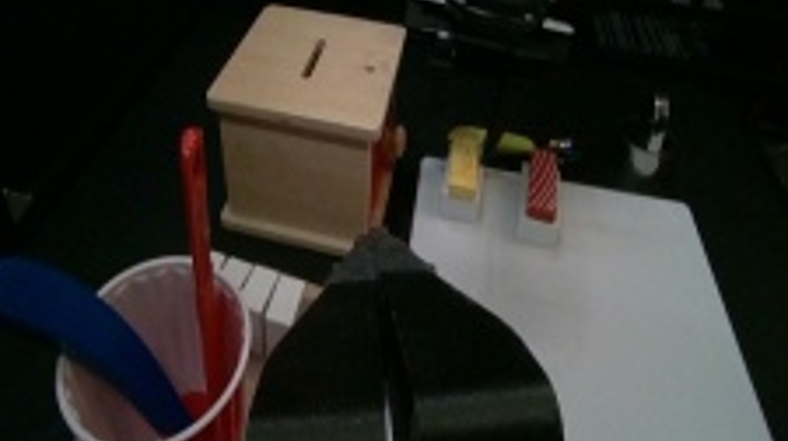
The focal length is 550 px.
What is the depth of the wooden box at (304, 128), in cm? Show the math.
True size ≈ 17.1 cm
Edge pixels: (218, 114), (401, 145)
Size in pixels = √((401 - 218)² + (145 - 114)²) = 186 px
Distance from the camera = focal length × true size / size in pixels = 550 × 17.1 / 186 = 50.6 cm
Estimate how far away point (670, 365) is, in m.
0.425
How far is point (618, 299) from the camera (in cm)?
46.7
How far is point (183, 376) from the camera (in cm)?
35.9
